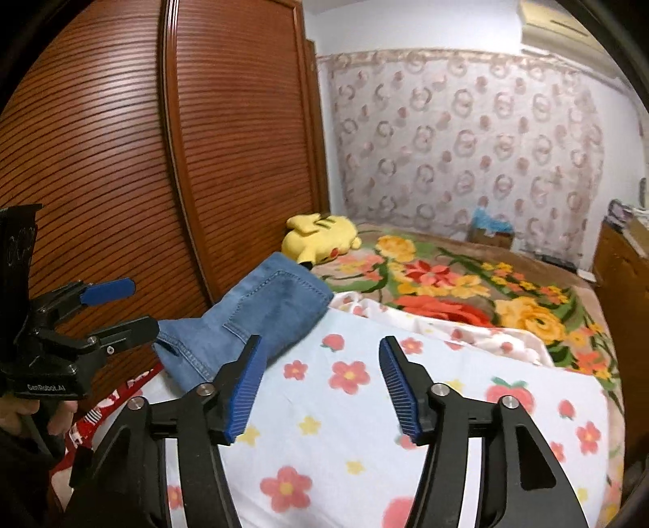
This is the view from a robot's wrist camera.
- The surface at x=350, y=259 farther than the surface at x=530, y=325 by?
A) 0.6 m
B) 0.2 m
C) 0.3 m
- C
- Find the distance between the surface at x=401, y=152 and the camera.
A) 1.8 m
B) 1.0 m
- A
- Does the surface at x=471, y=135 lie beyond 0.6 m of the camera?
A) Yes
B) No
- A
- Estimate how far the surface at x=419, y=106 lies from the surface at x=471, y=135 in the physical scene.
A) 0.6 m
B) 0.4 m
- B
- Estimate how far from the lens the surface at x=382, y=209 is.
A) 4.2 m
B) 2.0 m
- B
